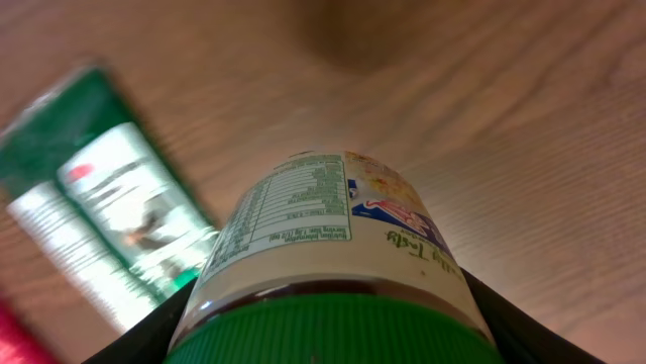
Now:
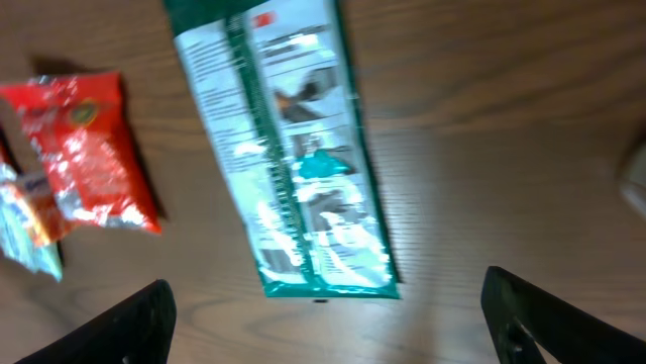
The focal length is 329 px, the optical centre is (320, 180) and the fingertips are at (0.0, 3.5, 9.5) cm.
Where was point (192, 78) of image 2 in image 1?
[39, 239]
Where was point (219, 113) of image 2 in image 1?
[77, 266]
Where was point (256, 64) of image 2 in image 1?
[88, 213]
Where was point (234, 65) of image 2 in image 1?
[70, 219]
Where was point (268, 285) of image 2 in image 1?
out of view
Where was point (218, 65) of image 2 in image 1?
[55, 223]
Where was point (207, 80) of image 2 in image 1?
[53, 238]
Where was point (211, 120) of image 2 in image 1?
[73, 274]
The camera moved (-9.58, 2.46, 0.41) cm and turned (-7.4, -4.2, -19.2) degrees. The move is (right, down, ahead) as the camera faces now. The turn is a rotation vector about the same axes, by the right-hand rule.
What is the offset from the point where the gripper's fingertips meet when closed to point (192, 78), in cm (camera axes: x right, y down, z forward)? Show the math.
Same point in image 1: (39, 239)
Lens distortion: small
Without the rotation = (39, 239) rotated by (7.4, 4.2, 19.2) degrees = (81, 108)
Disparity in x = 81 - 192 = -111 px
Pixels from centre = 81 - 320 = -239 px
Depth = (focal length * move right - pixels from centre * move ahead) / disparity = (329 * (-9.58) - (-239) * 0.41) / (-111) = (-3151.82 - (-97.99)) / (-111) = -3053.83 / (-111) = 27.5 cm
Right of the camera = (x - centre x) * depth / focal length = (192 - 320) * 27.5 / 329 = -10.7 cm
Down from the camera = (y - centre y) * depth / focal length = (78 - 180) * 27.5 / 329 = -8.5 cm
From the fingertips = (right, down, depth) - fingertips = (-10.7, -8.5, 27.5) - (0.0, 3.5, 9.5) = (-10.7, -12.0, 18.0) cm
Would closing now pinch that exact spot? no
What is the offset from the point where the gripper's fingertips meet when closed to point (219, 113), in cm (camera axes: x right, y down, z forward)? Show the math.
Same point in image 1: (77, 266)
Lens distortion: small
Without the rotation = (77, 266) rotated by (7.4, 4.2, 19.2) degrees = (107, 144)
Disparity in x = 107 - 219 = -112 px
Pixels from centre = 107 - 320 = -213 px
Depth = (focal length * move right - pixels from centre * move ahead) / disparity = (329 * (-9.58) - (-213) * 0.41) / (-112) = (-3151.82 - (-87.33)) / (-112) = -3064.49 / (-112) = 27.4 cm
Right of the camera = (x - centre x) * depth / focal length = (219 - 320) * 27.4 / 329 = -8.4 cm
Down from the camera = (y - centre y) * depth / focal length = (113 - 180) * 27.4 / 329 = -5.6 cm
From the fingertips = (right, down, depth) - fingertips = (-8.4, -5.6, 27.4) - (0.0, 3.5, 9.5) = (-8.4, -9.1, 17.9) cm
Would closing now pinch that exact spot? no
